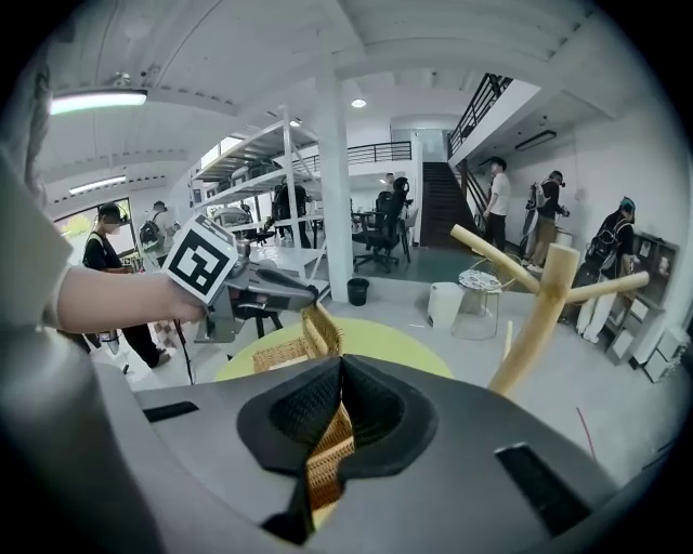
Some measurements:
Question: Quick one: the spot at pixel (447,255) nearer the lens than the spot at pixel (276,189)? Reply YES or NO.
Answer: NO.

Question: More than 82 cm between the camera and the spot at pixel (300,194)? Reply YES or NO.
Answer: YES.

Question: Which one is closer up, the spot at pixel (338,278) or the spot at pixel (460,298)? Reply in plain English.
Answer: That's the spot at pixel (460,298).

